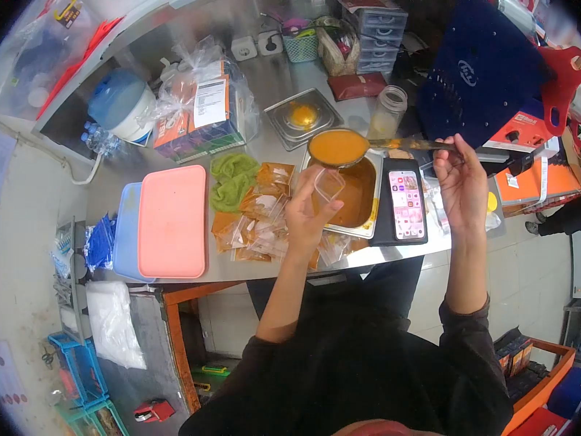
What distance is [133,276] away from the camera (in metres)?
0.553

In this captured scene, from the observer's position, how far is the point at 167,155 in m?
0.527

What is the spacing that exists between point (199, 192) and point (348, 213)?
384mm

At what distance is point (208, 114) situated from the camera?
457mm

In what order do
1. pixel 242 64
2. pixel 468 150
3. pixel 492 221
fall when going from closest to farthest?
pixel 468 150 → pixel 492 221 → pixel 242 64

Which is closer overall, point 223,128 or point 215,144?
point 223,128

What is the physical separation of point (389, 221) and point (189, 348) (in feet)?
4.170

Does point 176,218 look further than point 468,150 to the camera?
Yes

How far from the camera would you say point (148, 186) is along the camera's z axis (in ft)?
1.861

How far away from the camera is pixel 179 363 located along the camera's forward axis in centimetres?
51.6

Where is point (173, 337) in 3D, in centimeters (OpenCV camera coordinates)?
(-35.8, 35.9, 53.7)

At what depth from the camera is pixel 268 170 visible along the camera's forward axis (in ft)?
1.769

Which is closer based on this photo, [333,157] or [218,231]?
[333,157]

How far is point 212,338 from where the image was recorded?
4.202ft

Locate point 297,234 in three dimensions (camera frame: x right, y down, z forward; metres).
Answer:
(0.010, 0.023, 0.325)

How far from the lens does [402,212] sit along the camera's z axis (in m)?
0.455

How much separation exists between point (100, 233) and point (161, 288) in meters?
0.323

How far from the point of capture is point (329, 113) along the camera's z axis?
56.1 cm

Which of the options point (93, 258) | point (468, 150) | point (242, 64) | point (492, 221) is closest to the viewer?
point (468, 150)

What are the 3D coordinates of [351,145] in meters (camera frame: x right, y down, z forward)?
(0.058, -0.070, 0.202)

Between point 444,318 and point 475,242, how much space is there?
7.97 inches

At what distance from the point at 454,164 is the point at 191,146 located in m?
0.565

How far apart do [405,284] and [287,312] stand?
1.406 ft
